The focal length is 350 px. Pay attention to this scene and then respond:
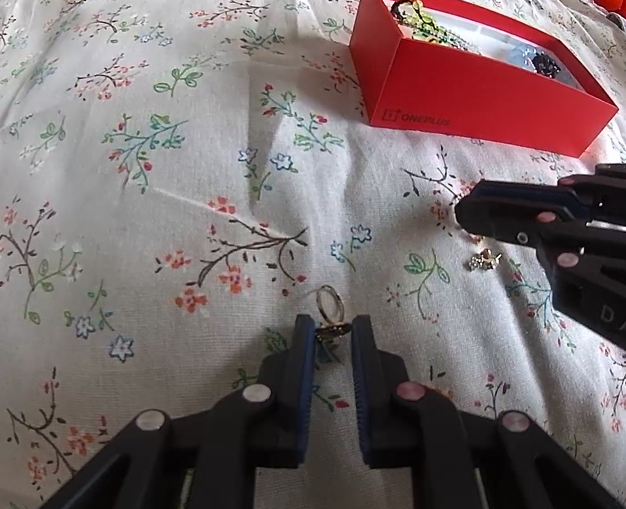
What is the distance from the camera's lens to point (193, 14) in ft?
0.654

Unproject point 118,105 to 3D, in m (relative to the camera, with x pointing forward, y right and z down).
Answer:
(0.156, -0.108, -0.080)

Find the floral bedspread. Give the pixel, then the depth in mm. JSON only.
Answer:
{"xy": [121, 167], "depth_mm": 140}

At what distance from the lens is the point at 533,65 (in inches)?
6.93

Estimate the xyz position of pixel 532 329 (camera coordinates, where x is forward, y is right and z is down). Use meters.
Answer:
(0.134, 0.101, 0.036)

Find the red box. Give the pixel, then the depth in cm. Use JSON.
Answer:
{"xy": [486, 105], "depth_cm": 16.0}

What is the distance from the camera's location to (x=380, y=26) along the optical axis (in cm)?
14.8

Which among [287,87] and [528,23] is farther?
[528,23]

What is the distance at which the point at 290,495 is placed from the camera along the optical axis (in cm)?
9.5

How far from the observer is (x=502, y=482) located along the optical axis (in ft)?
0.174

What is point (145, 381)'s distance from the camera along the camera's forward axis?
0.103m

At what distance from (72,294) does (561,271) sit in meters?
0.170

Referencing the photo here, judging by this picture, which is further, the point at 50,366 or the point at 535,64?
the point at 535,64

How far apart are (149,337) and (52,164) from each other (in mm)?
114

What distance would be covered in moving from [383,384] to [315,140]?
11.8 centimetres

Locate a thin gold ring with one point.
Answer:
(328,306)

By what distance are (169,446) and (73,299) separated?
8.0 cm

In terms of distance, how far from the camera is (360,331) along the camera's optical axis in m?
0.108

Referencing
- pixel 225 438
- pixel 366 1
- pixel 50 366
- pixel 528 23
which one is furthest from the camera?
pixel 528 23

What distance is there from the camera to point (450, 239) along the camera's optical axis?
0.151 metres
